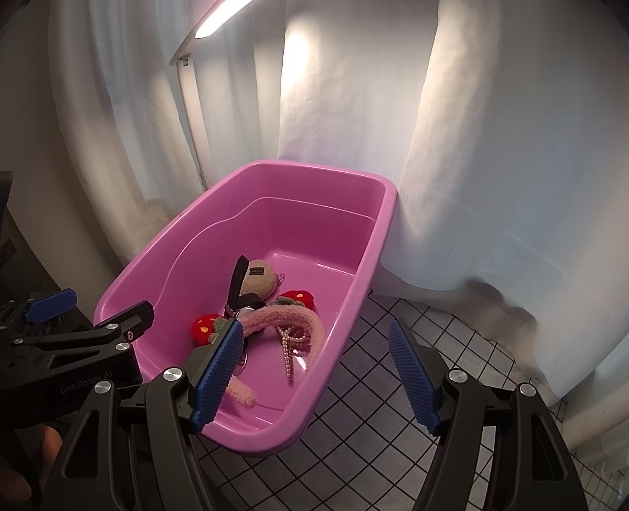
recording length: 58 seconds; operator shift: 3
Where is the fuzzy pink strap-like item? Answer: It is in the pink tub.
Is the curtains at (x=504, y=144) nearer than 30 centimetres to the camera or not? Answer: Yes.
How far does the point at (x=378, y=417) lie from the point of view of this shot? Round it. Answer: 29 centimetres.
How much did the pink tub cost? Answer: Can't tell from the photo.
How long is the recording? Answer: The recording is 58 seconds long.
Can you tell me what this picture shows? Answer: A pink plastic tub holding a few fuzzy and beaded items sits on a grid-patterned surface in front of white curtains, with black and blue gripper jaws in the foreground.
